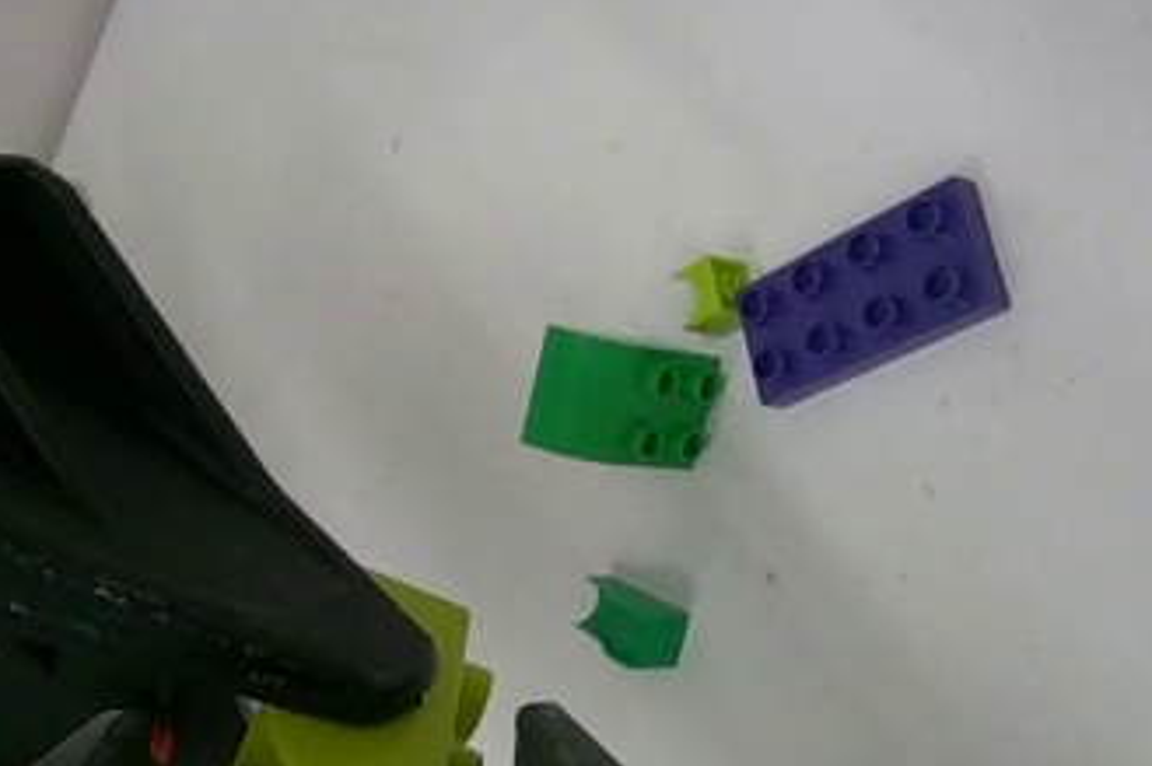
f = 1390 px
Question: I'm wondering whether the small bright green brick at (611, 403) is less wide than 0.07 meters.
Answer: Yes.

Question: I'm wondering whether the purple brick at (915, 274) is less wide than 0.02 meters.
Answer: No.

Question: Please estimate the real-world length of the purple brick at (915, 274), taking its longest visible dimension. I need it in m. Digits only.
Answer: 0.062

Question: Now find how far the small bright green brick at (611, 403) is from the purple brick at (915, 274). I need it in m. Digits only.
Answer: 0.078

